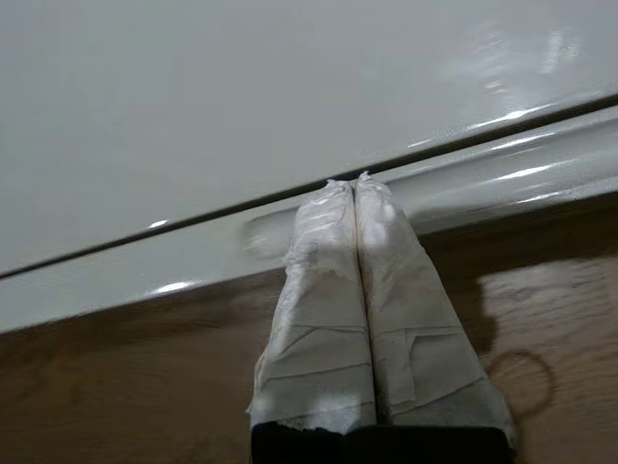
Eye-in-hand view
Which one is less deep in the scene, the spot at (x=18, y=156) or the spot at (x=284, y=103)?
spot at (x=284, y=103)
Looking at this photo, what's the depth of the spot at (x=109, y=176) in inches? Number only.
9.8
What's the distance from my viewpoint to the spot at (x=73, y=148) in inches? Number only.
10.1
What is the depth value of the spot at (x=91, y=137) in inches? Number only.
9.9
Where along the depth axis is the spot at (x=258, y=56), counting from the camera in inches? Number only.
8.6
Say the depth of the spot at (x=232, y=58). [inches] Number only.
8.8
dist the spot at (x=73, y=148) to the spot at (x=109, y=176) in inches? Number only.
1.2
